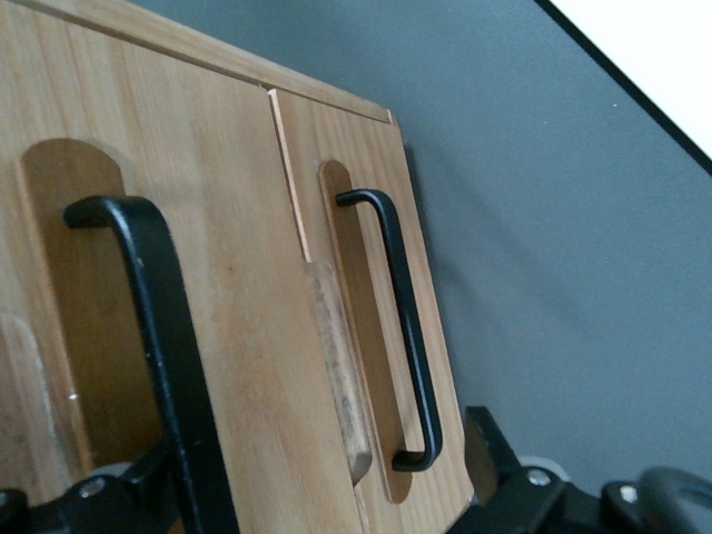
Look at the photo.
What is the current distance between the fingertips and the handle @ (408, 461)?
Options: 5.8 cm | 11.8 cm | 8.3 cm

11.8 cm

